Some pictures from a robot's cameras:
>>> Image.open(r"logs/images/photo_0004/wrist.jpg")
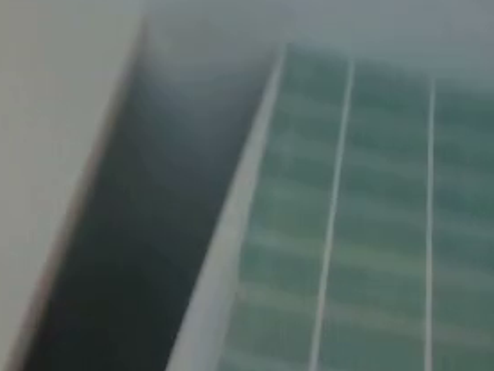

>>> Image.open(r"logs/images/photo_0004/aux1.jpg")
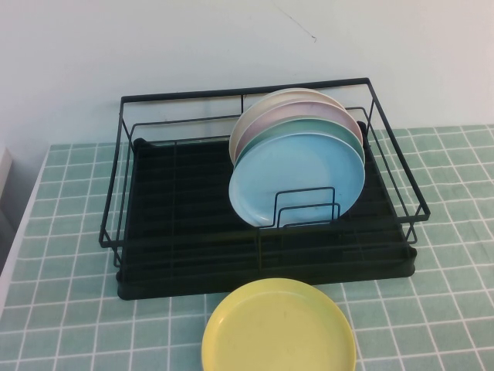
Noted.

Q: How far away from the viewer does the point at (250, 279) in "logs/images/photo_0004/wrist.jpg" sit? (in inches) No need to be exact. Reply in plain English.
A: The camera is 21in from the point at (250, 279) in "logs/images/photo_0004/wrist.jpg".
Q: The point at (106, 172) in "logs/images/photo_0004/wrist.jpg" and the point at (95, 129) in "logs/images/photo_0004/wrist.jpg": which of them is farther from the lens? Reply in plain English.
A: The point at (106, 172) in "logs/images/photo_0004/wrist.jpg" is deeper.
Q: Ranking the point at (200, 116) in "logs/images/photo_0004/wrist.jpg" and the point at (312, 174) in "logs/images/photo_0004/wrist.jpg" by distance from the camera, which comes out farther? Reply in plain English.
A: I think the point at (200, 116) in "logs/images/photo_0004/wrist.jpg".
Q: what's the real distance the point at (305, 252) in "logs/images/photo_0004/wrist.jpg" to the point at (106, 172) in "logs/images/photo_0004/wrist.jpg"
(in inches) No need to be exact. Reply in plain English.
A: It's about 11in.
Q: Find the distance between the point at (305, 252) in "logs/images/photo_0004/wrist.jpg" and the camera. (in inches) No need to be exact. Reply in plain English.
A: Its depth is about 22in.
